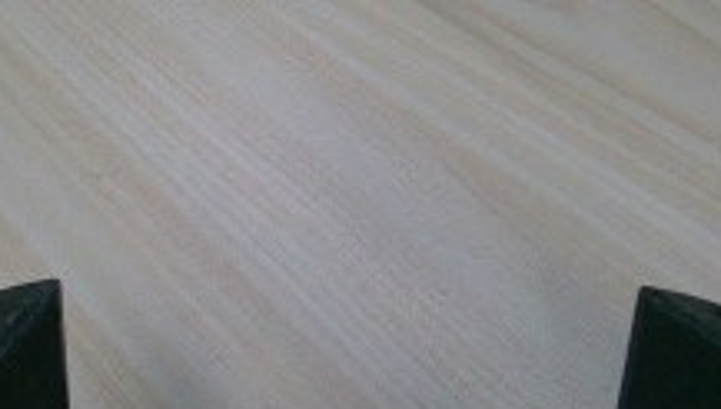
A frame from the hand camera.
Query: I'd like to know how much farther the spot at [304, 141] is than the spot at [151, 310] from where the camera is. No need to be exact.
Result: About 1 inch.
Query: The spot at [98, 264] — depth? No need to be exact.
Result: About 5 inches.
Query: Find the depth of the spot at [71, 164]. No need to be exact.
Result: About 6 inches.
Query: For this image, is the camera closer to the spot at [184, 234] or not, when compared with the spot at [28, 41]? (yes/no)
Result: Yes.
Query: Estimate the true distance between the spot at [337, 157] and the spot at [98, 264]. No need to be exact.
Result: About 2 inches.
Query: What's the depth of the spot at [337, 157] in this frame? No need to be exact.
Result: About 6 inches.
